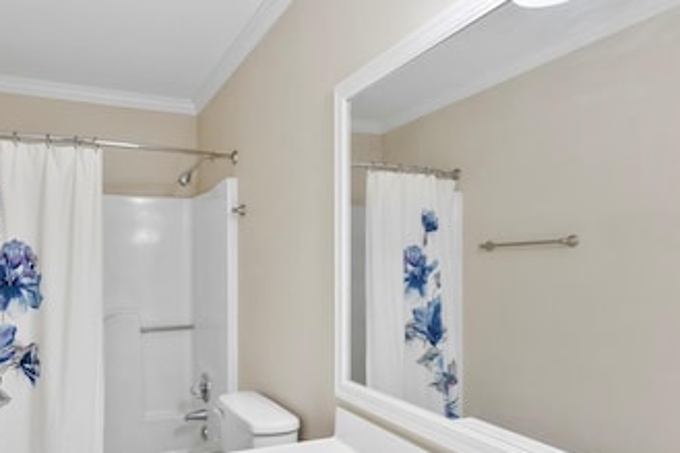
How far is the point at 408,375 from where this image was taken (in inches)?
46.6

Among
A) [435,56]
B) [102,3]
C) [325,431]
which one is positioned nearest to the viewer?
[435,56]

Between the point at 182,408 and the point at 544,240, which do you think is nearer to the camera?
the point at 544,240

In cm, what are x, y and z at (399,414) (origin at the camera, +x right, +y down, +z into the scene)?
(13, 46, 113)

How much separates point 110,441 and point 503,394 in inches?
88.0

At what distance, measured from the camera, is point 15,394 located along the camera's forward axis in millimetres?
1542

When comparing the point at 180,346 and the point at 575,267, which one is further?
the point at 180,346

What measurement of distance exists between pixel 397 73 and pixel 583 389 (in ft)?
2.62

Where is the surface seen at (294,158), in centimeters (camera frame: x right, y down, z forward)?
(-19, -24, 166)

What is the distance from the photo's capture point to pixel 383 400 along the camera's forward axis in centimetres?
118

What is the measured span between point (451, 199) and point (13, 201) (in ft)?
5.50

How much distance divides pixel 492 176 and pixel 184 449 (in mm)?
2300

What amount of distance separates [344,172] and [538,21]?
561mm

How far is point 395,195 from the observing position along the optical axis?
1.26m

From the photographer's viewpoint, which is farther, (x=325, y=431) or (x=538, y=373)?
(x=325, y=431)

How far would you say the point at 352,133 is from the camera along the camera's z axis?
1.38m

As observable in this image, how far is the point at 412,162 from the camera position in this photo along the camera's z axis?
1239 millimetres

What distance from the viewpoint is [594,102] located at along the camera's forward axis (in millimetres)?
891

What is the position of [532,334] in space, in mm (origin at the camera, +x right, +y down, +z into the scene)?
(338, 211, 965)

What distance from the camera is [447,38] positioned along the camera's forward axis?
3.67 feet

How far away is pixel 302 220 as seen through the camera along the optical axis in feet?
5.22

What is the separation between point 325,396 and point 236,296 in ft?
2.62

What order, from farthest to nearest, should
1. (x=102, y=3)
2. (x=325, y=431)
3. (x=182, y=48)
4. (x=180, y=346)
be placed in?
(x=180, y=346), (x=182, y=48), (x=102, y=3), (x=325, y=431)
